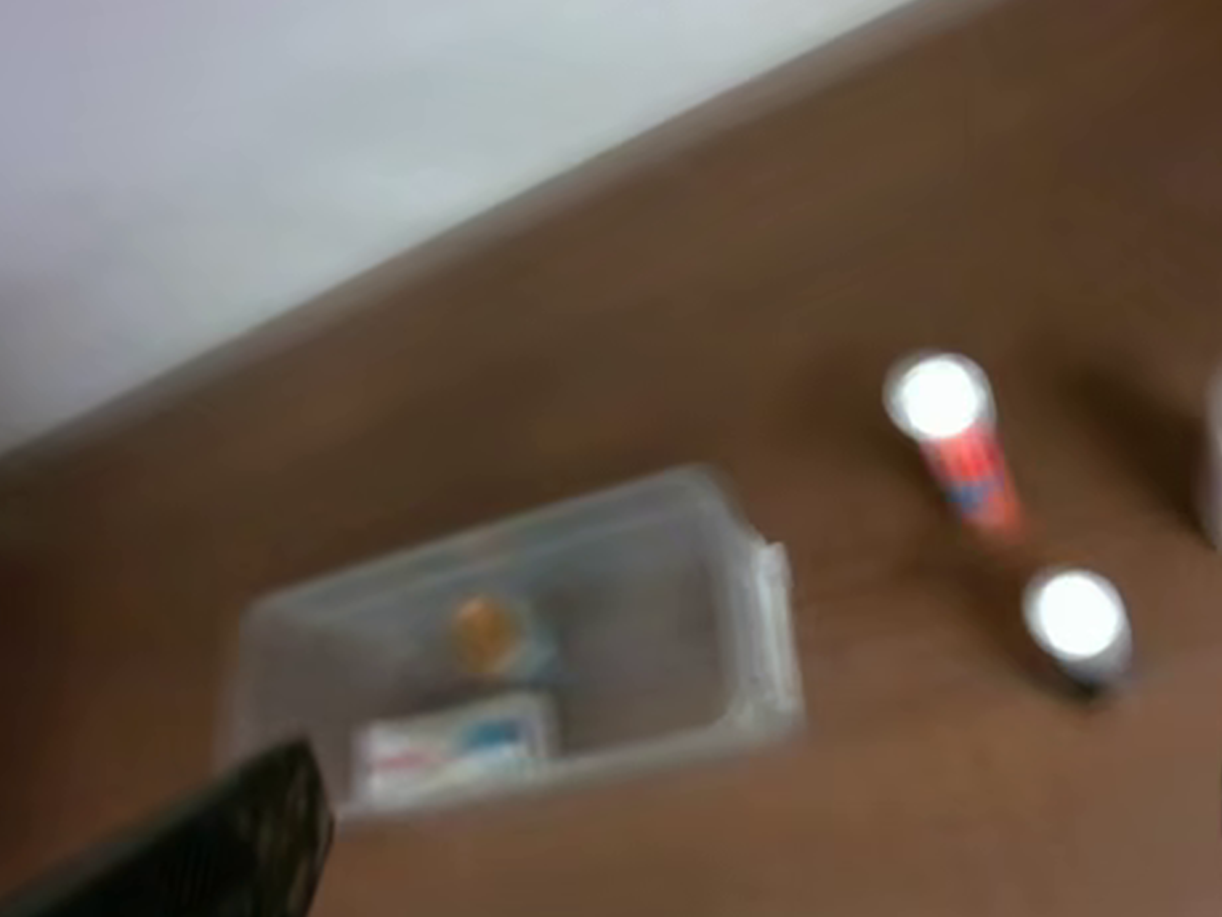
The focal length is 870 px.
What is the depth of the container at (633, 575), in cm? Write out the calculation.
Physical size ≈ 32.3 cm
Edge pixels: (231, 701), (784, 595)
Size in pixels = √((784 − 231)² + (701 − 595)²) = 563 px
Distance = focal length × physical size / size in pixels = 870 × 32.3 / 563 = 49.9 cm
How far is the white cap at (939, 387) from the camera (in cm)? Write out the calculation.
Physical size ≈ 3.4 cm
Edge pixels: (939, 354), (939, 437)
Size in pixels = 437 − 354 = 83 px
Distance = focal length × physical size / size in pixels = 870 × 3.4 / 83 = 35.6 cm
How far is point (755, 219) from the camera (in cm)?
58.5
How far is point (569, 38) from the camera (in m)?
0.584
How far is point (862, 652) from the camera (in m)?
0.455
